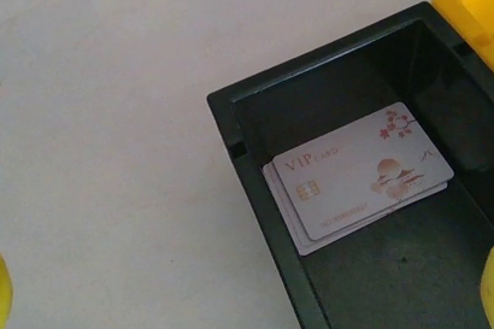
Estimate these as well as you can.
Within the frame, could more equal-width items be lined up side by side to the right of the card at x=347, y=177 than to its left? Return JSON.

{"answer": "no"}

Would a gripper entering from the right border of the photo reach the black plastic bin at x=387, y=304 sooner than one entering from the left border? Return JSON.

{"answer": "yes"}

